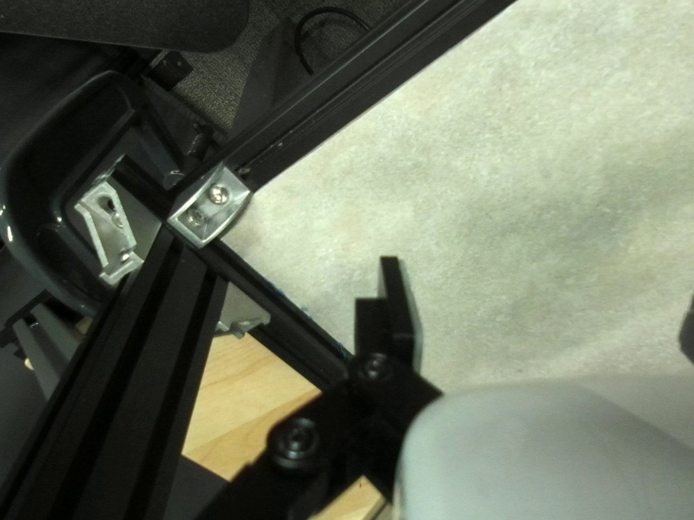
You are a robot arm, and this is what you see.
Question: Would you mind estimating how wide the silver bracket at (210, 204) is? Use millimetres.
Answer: about 23 millimetres

